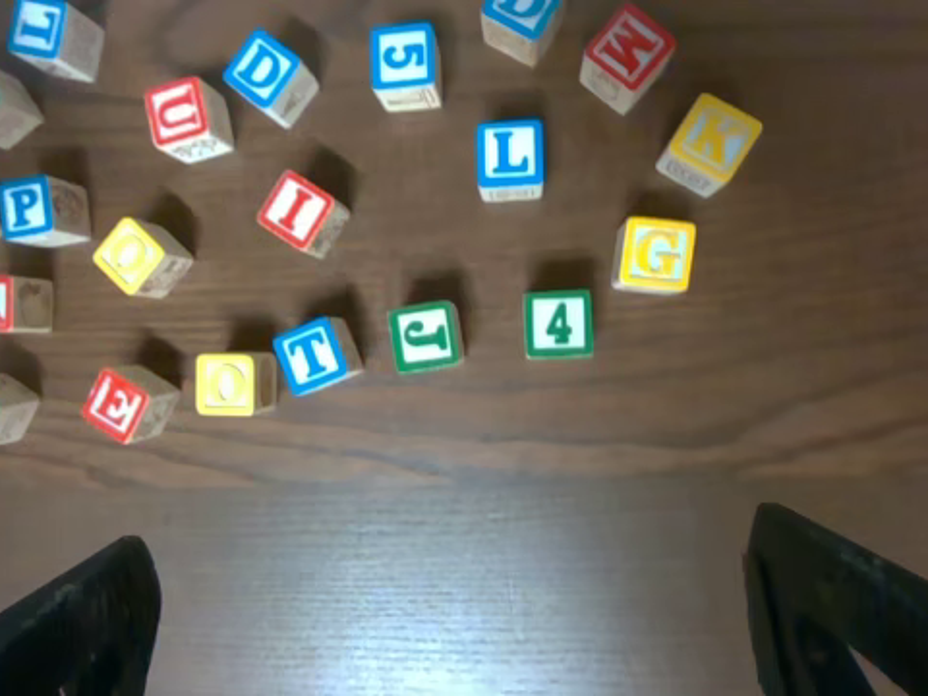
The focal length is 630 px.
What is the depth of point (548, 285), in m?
0.32
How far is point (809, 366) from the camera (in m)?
0.30
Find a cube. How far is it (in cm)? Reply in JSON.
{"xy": [720, 132], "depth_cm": 27.4}
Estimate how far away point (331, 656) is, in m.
0.33
